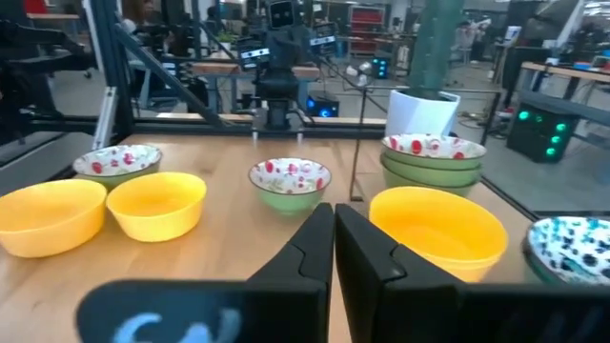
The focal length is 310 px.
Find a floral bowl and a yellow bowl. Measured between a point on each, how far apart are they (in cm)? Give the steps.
Floral bowl: at (291, 180), depth ~ 49.8 cm
Yellow bowl: at (155, 203), depth ~ 45.3 cm
Offset in the image plane ~ 20.1 cm
Depth offset = 49.8 - 45.3 = 4.5 cm
Total distance = sqrt(offset in the image plane**2 + depth offset**2) = sqrt(20.1**2 + 4.5**2) = 20.6 cm
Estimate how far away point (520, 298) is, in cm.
3.3
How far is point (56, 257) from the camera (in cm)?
35.0
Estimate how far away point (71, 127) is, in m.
0.737
